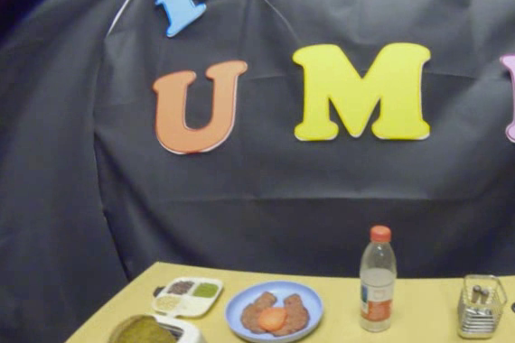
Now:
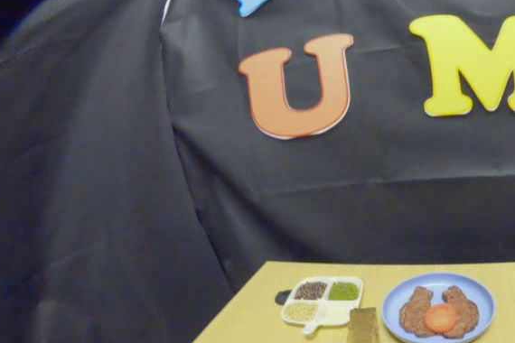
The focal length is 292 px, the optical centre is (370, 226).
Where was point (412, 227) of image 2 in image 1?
[276, 240]
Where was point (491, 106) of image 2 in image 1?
[356, 133]
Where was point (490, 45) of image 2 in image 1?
[362, 73]
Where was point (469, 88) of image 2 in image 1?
[336, 115]
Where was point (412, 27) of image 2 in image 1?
[295, 56]
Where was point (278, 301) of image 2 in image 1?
[154, 294]
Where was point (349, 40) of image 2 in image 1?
[243, 66]
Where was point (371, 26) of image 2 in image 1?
[264, 54]
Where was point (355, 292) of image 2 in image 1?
[214, 291]
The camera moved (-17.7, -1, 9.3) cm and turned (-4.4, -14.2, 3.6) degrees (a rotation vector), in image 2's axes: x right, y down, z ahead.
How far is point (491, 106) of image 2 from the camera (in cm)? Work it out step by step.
In image 1: (356, 133)
Lens distortion: too large to triangulate
Estimated depth ~ 61.7 cm
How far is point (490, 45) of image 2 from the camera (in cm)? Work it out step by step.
In image 1: (362, 73)
Lens distortion: too large to triangulate
Estimated depth ~ 53.7 cm
